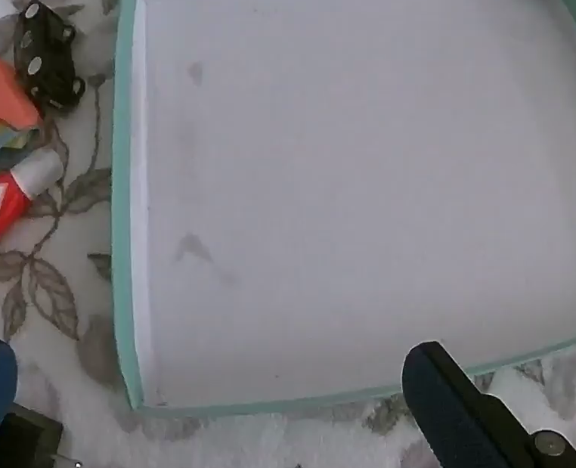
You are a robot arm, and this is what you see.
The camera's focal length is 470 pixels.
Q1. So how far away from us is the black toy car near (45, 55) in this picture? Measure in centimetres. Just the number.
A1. 20.2

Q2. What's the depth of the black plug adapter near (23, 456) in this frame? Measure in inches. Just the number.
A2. 5.6

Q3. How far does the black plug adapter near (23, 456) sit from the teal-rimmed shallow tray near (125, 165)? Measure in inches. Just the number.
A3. 5.1

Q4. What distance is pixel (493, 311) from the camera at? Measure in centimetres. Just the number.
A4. 20.3

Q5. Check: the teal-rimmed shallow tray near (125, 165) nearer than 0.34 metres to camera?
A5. Yes.

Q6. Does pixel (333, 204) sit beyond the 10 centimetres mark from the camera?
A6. Yes.

